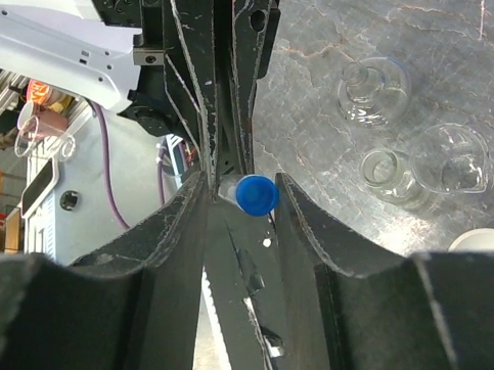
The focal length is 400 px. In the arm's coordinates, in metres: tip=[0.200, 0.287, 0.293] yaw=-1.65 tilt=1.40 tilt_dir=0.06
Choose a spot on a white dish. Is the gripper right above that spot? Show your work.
White dish: at (484, 238)
Spot straight below the gripper: (442, 267)
Error right in the picture: about 0.041 m
Error up in the picture: about 0.014 m
Picture right, in the arm's axes = (cos(yaw), sin(yaw)) = (cos(-1.65), sin(-1.65)) = (-0.079, -0.997)
Picture up, in the arm's axes = (-sin(yaw), cos(yaw)) = (0.997, -0.079)
Move = error right * picture right + error up * picture up = 0.041 * (-0.079, -0.997) + 0.014 * (0.997, -0.079) = (0.011, -0.042) m
New position = tip + move = (0.200, 0.287) + (0.011, -0.042) = (0.211, 0.245) m
Distance to move = sqrt(0.011^2 + (-0.042)^2) = 0.043 m
Lined up (within 0.02 m)? 0.043 >= 0.02, so no
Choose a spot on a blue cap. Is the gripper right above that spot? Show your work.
Blue cap: at (256, 194)
Spot straight below the gripper: (442, 267)
Error right in the picture: about 0.016 m (as if seen from straight overhead; perspective puts the point's pixel left of the landing spot)
Error up in the picture: about -0.012 m (as if seen from straight overhead; perspective puts the point's pixel above the landing spot)
Picture right, in the arm's axes = (cos(yaw), sin(yaw)) = (cos(-1.65), sin(-1.65)) = (-0.079, -0.997)
Picture up, in the arm's axes = (-sin(yaw), cos(yaw)) = (0.997, -0.079)
Move = error right * picture right + error up * picture up = 0.016 * (-0.079, -0.997) + (-0.012) * (0.997, -0.079) = (-0.013, -0.015) m
New position = tip + move = (0.200, 0.287) + (-0.013, -0.015) = (0.187, 0.272) m
Distance to move = sqrt((-0.013)^2 + (-0.015)^2) = 0.01985 m
Lined up (within 0.02 m)? 0.01985 < 0.02, so yes
